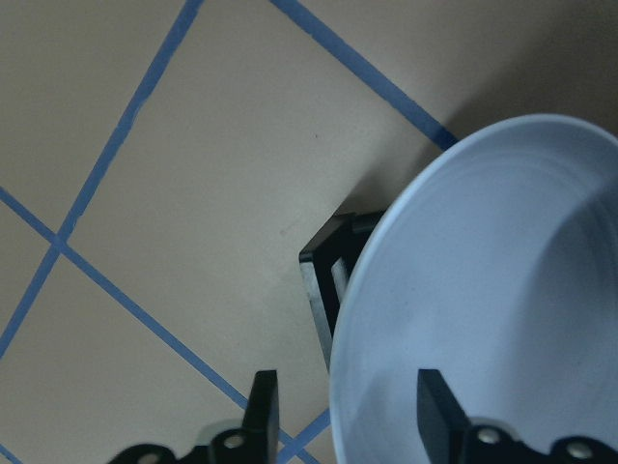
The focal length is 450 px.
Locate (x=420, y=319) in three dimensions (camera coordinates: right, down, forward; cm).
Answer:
(4.8, 3.8, 19.9)

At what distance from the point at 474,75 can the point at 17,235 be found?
1.117ft

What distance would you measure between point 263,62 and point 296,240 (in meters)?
0.110

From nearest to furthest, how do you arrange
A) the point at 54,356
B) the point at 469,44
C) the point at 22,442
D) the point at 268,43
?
1. the point at 469,44
2. the point at 268,43
3. the point at 54,356
4. the point at 22,442

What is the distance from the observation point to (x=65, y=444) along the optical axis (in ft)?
1.299

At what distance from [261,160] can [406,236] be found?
0.134 metres

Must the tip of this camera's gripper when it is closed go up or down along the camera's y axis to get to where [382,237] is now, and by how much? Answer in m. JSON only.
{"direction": "up", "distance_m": 0.056}

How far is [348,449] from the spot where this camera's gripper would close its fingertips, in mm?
31

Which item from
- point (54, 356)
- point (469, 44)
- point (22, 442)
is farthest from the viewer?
point (22, 442)

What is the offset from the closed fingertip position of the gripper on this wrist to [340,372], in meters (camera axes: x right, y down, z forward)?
(-0.002, -0.006, 0.007)

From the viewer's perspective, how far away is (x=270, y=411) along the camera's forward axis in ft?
0.431

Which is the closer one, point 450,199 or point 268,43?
point 450,199

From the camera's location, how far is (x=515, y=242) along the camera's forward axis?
0.690 ft

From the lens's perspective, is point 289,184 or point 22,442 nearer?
point 289,184

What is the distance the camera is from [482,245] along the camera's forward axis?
20.4cm

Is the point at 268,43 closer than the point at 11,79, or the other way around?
the point at 268,43

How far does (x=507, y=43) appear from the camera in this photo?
23.1 centimetres

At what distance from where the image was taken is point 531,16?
0.737ft

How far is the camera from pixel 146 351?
0.345m

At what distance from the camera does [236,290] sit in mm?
310

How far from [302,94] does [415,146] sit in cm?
7.2

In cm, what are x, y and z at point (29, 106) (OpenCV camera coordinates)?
(-19.6, -8.8, 30.9)

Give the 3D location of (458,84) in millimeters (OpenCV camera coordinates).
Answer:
(79, -80, 241)

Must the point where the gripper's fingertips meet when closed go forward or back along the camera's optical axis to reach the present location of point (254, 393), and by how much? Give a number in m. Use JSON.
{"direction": "back", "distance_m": 0.022}

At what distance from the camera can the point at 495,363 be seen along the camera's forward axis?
0.222 m

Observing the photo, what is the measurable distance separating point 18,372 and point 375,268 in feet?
1.207

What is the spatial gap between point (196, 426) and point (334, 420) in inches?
8.96
